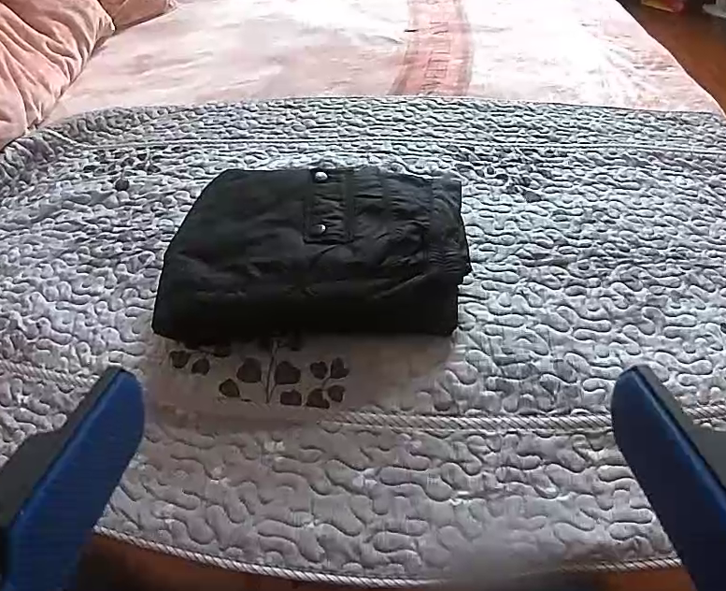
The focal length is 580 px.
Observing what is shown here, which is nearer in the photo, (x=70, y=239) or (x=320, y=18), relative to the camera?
(x=70, y=239)

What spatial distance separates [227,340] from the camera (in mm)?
603

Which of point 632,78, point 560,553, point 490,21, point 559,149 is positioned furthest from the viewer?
point 490,21

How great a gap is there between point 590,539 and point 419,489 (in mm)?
158

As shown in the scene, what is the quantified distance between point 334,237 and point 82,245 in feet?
1.247

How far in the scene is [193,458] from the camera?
0.521 metres

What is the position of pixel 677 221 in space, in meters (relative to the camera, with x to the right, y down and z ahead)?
(0.429, -0.090, 0.694)

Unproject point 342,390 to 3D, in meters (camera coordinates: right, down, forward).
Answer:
(-0.020, 0.094, 0.563)

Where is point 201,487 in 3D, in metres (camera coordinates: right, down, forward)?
(-0.149, 0.181, 0.499)

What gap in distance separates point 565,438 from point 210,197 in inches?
19.08

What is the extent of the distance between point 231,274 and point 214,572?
11.60 inches

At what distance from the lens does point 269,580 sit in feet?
1.470

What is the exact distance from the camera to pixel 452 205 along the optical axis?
0.637m

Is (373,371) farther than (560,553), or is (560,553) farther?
(373,371)

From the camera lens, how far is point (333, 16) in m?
1.345

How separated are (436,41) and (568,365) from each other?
887 mm

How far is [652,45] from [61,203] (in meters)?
1.300

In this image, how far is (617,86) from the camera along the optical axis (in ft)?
3.250

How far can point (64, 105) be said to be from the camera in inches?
42.45

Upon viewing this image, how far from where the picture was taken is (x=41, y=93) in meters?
0.993

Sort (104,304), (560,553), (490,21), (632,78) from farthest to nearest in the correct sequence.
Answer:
(490,21), (632,78), (104,304), (560,553)

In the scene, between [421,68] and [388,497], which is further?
[421,68]

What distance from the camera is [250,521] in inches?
18.78
